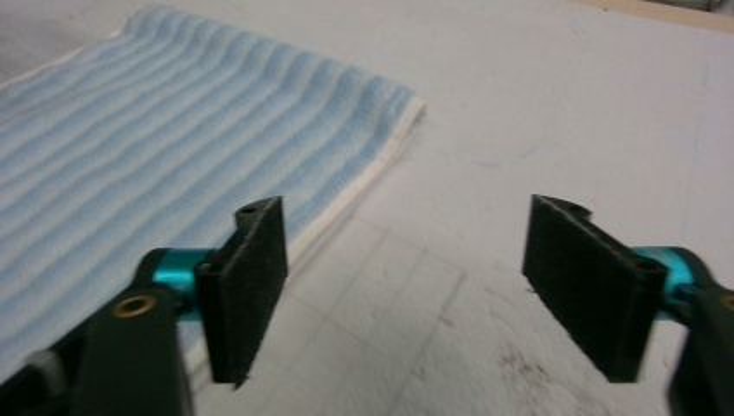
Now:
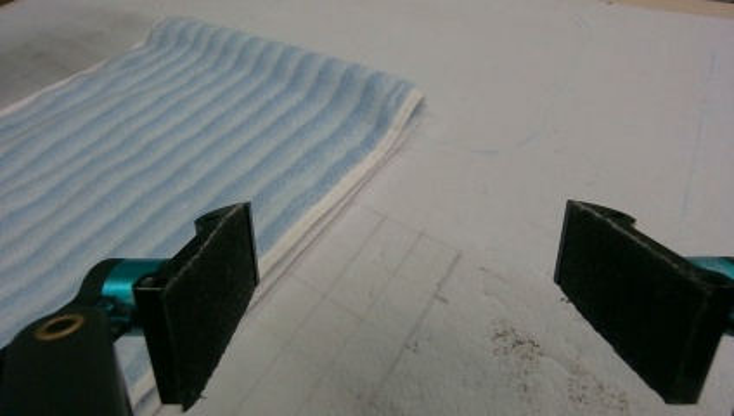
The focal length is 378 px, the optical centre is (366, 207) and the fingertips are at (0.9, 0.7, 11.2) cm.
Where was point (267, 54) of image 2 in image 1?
[257, 51]
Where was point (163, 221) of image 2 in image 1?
[150, 235]
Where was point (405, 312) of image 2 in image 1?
[411, 336]
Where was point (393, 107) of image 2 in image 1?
[393, 115]
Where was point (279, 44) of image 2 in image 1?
[270, 41]
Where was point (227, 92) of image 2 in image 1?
[215, 92]
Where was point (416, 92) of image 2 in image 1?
[417, 100]
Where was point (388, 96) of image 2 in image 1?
[388, 103]
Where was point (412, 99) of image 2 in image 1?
[413, 108]
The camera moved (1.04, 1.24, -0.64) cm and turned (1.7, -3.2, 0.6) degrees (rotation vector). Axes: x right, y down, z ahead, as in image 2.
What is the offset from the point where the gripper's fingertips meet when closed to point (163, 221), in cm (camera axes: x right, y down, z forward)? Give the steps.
In image 1: (150, 235)
Lens distortion: small
Without the rotation = (150, 235) rotated by (-1.7, 3.2, -0.6) degrees = (177, 247)
Parallax in y = 247 − 221 = 26 px
Pixels from centre = 247 − 207 = 40 px
Depth = (focal length × move down − pixels from centre × move ahead) ÷ parallax = (378 × 1.24 − 40 × (-0.64)) ÷ 26 = (468.72 − (-25.6)) ÷ 26 = 494.32 ÷ 26 = 19.0 cm
Right of the camera = (x − centre x) × depth ÷ focal length = (163 − 366) × 19.0 ÷ 378 = -10.2 cm
Down from the camera = (y − centre y) × depth ÷ focal length = (221 − 207) × 19.0 ÷ 378 = 0.7 cm
Offset = (right, down, depth) − fingertips = (-10.2, 0.7, 19.0) − (0.9, 0.7, 11.2) = (-11.1, 0.0, 7.8) cm
Would closing now pinch that exact spot? no
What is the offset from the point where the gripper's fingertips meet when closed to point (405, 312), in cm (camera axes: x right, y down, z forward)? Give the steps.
In image 1: (411, 336)
Lens distortion: small
Without the rotation = (411, 336) rotated by (-1.7, 3.2, -0.6) degrees = (435, 349)
Parallax in y = 349 − 312 = 37 px
Pixels from centre = 349 − 207 = 142 px
Depth = (focal length × move down − pixels from centre × move ahead) ÷ parallax = (378 × 1.24 − 142 × (-0.64)) ÷ 37 = (468.72 − (-90.88)) ÷ 37 = 559.6 ÷ 37 = 15.1 cm
Right of the camera = (x − centre x) × depth ÷ focal length = (405 − 366) × 15.1 ÷ 378 = 1.6 cm
Down from the camera = (y − centre y) × depth ÷ focal length = (312 − 207) × 15.1 ÷ 378 = 4.2 cm
Offset = (right, down, depth) − fingertips = (1.6, 4.2, 15.1) − (0.9, 0.7, 11.2) = (0.7, 3.5, 3.9) cm
Would closing now pinch that exact spot? no
